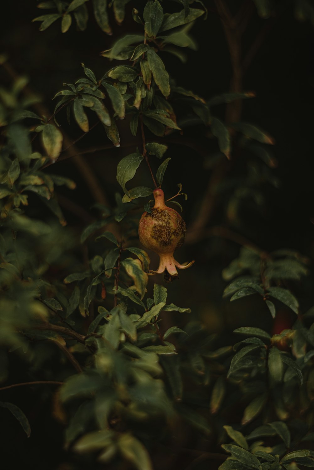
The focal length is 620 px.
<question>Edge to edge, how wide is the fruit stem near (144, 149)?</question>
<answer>I'd say 0.2cm.</answer>
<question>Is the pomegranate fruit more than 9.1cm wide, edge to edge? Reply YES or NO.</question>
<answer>NO</answer>
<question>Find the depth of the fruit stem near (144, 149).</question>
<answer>It's 62.3cm away.</answer>
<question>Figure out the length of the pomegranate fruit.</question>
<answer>Roughly 8.8cm.</answer>
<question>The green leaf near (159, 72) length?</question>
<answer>It's about 5.1cm long.</answer>
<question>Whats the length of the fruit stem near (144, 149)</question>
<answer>That's around 7.5cm.</answer>
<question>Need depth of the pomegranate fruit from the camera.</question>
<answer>That's 61.8cm.</answer>
